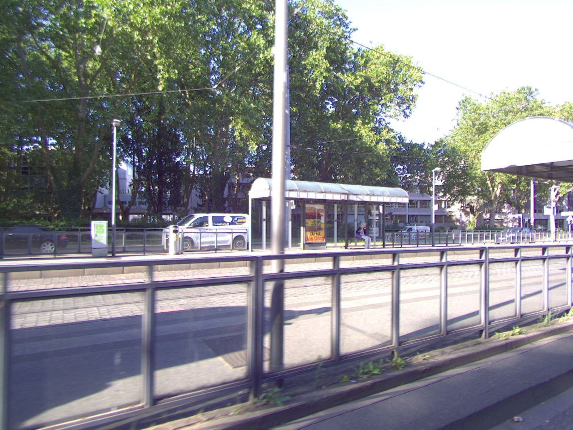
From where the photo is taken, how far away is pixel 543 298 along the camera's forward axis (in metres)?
5.47

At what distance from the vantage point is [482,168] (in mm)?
6977

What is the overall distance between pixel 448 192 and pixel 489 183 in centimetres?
555

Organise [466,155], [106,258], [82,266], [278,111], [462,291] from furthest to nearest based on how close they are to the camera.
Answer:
[466,155], [106,258], [82,266], [462,291], [278,111]

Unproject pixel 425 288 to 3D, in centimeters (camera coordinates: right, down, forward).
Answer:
(250, 127, 648)

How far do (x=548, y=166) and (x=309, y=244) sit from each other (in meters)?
10.1

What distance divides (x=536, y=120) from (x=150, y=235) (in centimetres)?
2555

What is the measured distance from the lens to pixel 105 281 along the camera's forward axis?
8309mm

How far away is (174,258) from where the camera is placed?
10792 millimetres

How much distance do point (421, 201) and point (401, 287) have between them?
77572 millimetres

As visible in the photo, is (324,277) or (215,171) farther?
(215,171)

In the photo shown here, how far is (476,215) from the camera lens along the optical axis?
79.6 metres

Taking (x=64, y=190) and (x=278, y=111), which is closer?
(x=278, y=111)

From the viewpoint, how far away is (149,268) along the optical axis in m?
10.4

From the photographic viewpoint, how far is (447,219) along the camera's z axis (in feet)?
259

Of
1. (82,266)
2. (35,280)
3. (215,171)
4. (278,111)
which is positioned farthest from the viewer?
(215,171)

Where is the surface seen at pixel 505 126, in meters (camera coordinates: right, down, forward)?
(3.94, -1.52, 6.58)

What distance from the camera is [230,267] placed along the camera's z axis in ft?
37.3

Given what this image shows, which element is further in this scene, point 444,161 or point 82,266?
point 444,161

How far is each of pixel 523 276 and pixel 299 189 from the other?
829 cm

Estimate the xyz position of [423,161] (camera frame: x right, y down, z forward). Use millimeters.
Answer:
(14730, -5564, 39072)

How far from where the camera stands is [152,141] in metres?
35.0

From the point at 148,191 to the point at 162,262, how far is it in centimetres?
2797
